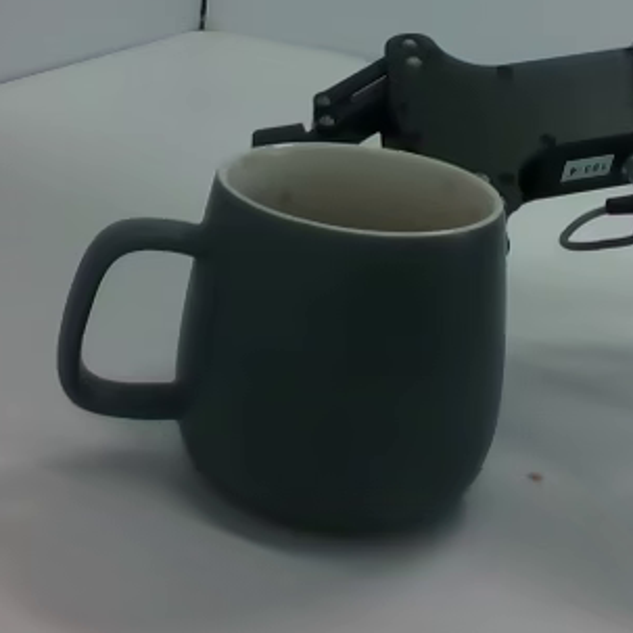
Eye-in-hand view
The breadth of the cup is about 0.117 meters.
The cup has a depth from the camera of 0.319 meters.
